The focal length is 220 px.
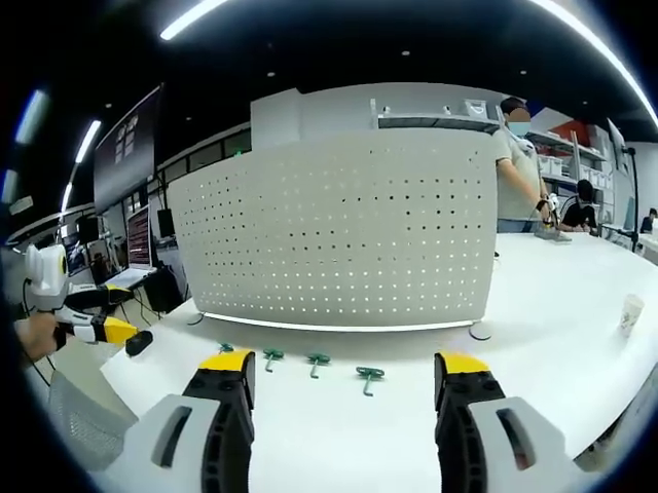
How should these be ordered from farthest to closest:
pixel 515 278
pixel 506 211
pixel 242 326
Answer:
pixel 506 211 > pixel 515 278 > pixel 242 326

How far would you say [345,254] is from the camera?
37.5cm

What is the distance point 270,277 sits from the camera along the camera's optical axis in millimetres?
417

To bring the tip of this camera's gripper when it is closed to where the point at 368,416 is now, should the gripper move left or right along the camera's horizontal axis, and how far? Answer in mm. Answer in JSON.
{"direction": "right", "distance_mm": 25}

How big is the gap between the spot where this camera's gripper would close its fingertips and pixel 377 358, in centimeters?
24.6

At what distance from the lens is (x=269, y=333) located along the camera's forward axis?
0.43 meters

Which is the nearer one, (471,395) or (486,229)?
(471,395)

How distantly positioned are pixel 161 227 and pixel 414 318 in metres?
3.07

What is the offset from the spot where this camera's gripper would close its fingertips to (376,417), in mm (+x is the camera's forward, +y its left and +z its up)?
(92, -35, -159)

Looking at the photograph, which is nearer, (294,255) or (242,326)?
(294,255)

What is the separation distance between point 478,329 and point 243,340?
488 mm

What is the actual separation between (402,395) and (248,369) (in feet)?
0.83

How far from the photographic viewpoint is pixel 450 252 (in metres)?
0.34

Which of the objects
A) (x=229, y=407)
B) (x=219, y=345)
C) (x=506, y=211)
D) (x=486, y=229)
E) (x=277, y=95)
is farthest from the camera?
(x=277, y=95)

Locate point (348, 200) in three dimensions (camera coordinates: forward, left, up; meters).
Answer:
(0.347, -0.011, 0.085)

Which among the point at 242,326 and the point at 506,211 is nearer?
the point at 242,326

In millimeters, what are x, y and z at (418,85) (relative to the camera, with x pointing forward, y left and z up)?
(2193, -1073, 2311)

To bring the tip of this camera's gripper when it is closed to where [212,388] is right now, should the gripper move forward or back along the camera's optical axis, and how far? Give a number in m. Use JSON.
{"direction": "back", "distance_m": 0.063}

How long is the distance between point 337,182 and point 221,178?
0.24 meters

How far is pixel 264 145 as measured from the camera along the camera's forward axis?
2.58m

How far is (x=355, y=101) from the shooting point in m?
2.42

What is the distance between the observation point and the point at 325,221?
0.36 m

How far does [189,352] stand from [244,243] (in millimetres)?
276

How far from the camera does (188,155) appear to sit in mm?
3510

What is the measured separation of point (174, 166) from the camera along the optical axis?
362.8cm

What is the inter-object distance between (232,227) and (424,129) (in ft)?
1.30

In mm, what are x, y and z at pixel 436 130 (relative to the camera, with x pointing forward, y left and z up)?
(286, -154, 197)
